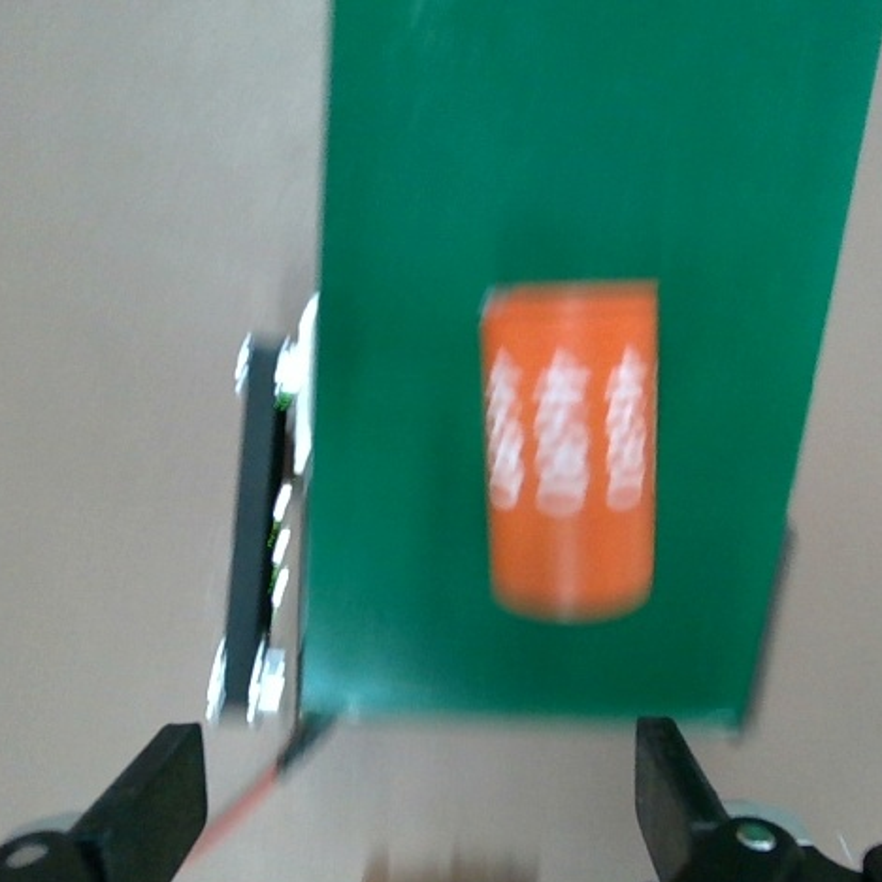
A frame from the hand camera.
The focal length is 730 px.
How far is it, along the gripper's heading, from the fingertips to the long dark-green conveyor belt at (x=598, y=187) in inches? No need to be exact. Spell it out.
two inches
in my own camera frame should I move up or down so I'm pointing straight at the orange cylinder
up
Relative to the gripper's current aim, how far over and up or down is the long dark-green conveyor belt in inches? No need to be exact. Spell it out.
right two inches / up five inches
